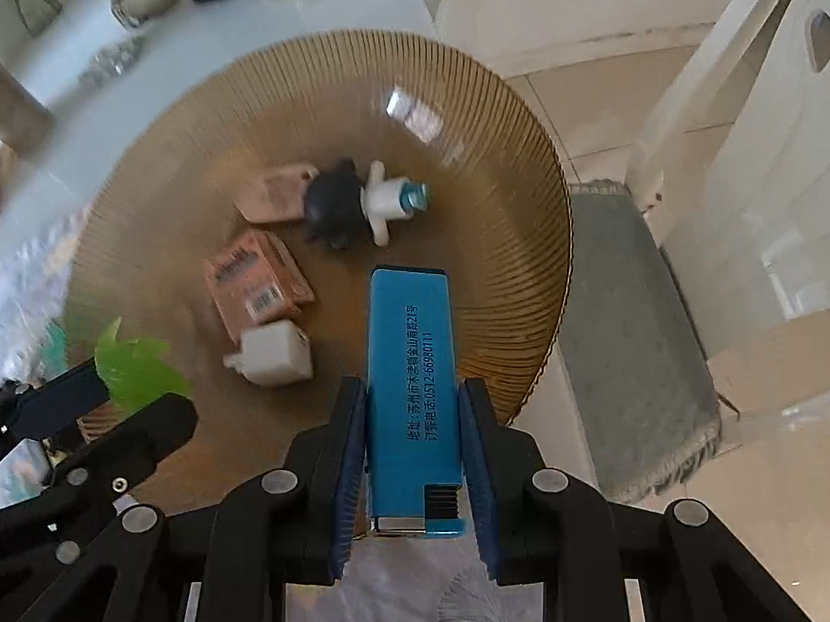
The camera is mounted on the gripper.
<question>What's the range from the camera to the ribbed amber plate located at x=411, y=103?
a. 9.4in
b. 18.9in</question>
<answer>a. 9.4in</answer>
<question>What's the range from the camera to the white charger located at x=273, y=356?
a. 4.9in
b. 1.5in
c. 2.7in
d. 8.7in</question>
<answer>d. 8.7in</answer>
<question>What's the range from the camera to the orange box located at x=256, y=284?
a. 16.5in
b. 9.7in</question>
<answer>b. 9.7in</answer>
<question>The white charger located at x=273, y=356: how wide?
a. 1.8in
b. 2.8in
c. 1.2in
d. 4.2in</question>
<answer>c. 1.2in</answer>
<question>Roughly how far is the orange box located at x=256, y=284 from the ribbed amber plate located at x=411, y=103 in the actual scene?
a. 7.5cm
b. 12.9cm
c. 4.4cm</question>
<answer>b. 12.9cm</answer>
